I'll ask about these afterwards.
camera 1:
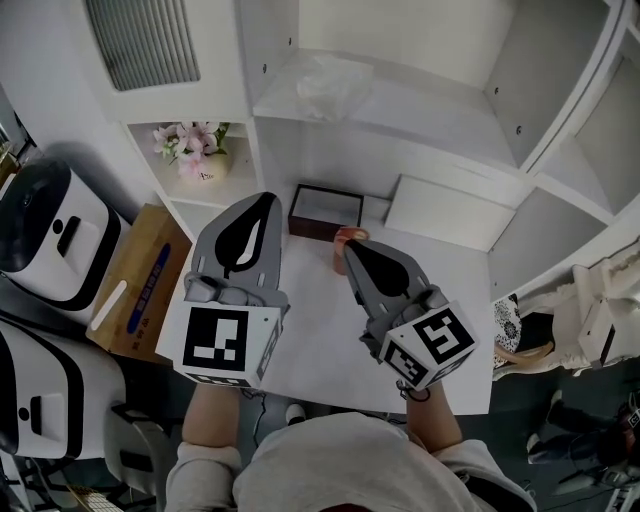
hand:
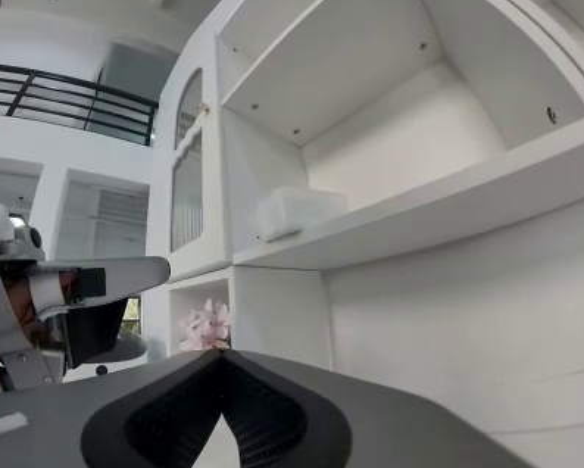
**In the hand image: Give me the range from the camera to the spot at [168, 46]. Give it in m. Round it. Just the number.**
2.4

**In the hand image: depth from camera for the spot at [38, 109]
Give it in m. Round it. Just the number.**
1.1

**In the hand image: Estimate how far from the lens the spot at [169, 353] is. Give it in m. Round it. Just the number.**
0.4

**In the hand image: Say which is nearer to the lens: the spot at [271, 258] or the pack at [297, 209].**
pack at [297, 209]

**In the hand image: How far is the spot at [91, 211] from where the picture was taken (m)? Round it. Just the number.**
2.0

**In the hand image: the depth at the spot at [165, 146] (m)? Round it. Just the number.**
1.5

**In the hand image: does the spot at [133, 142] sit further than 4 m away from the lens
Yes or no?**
No.

